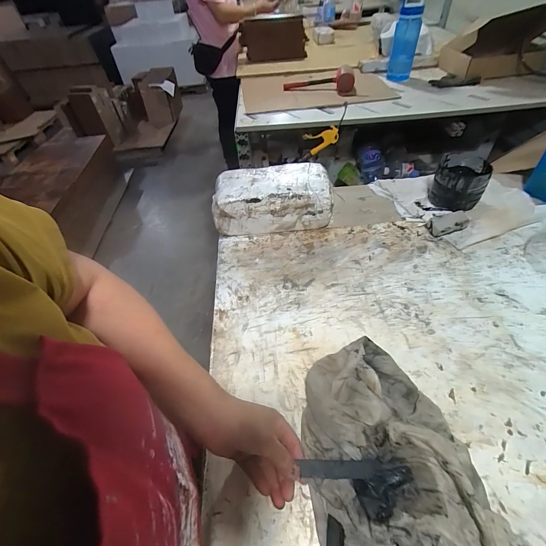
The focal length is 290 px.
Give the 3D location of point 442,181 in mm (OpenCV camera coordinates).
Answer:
(372, -202, 641)

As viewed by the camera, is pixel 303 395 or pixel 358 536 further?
pixel 303 395

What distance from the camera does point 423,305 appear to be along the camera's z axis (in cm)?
49.7

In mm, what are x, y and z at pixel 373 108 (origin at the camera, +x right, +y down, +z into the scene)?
(400, -652, 1161)

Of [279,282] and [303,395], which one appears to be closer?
[303,395]

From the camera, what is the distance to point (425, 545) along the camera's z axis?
0.272 meters

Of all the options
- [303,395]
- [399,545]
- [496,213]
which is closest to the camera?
[399,545]

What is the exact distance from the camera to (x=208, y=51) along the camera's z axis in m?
2.184

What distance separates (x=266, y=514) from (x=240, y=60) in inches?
96.83

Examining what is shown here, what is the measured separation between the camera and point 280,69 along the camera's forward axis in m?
1.623

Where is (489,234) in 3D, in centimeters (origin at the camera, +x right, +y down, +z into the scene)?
(43.1, -7.7, 58.3)

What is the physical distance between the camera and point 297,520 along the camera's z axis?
31.7 cm

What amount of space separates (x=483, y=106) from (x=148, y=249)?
2104 mm

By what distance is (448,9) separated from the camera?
1663 mm

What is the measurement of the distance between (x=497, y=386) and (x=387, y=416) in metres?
0.176

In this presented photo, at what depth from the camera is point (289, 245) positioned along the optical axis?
613 millimetres

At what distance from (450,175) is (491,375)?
401 millimetres

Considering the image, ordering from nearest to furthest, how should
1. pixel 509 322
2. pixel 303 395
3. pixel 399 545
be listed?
pixel 399 545 → pixel 303 395 → pixel 509 322

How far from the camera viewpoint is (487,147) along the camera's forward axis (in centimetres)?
154.6

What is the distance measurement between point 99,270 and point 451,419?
1.522 ft

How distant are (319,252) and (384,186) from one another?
0.285 meters

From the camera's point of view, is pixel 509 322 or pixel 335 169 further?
pixel 335 169

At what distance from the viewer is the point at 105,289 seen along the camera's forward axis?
1.015ft
